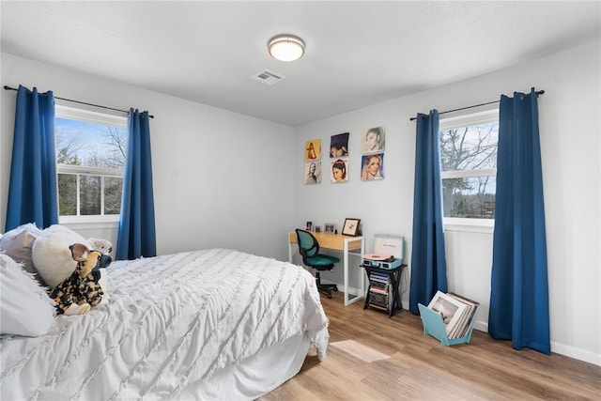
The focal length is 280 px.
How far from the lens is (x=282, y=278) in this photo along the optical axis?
6.86 ft

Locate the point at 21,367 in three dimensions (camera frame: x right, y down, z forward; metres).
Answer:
(-1.09, 0.65, 1.10)

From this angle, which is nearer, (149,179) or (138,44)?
(138,44)

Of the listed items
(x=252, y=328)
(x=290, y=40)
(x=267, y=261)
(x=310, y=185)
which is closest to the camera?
(x=252, y=328)

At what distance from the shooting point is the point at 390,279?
10.3ft

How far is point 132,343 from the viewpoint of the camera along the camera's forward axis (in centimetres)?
137

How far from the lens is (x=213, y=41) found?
219 centimetres

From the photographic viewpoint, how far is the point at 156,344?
4.71 ft

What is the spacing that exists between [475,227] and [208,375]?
2.66 metres

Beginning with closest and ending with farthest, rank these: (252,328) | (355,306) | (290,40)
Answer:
(252,328) → (290,40) → (355,306)

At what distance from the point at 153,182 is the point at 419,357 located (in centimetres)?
315

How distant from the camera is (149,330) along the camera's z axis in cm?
143

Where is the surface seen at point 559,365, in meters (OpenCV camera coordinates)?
(1.97, 1.26, 2.16)

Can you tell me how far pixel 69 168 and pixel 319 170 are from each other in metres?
2.96

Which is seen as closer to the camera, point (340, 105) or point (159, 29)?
point (159, 29)

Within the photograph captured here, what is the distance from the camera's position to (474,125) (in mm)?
2938

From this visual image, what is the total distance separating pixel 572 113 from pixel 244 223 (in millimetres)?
3634

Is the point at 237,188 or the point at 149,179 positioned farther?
the point at 237,188

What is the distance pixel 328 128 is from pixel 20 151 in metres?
3.34

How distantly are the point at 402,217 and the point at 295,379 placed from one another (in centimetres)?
215

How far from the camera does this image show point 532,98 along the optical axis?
2395 mm

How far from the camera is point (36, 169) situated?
7.86 feet

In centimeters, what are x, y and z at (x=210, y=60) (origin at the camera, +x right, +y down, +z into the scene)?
(-79, -123, 249)
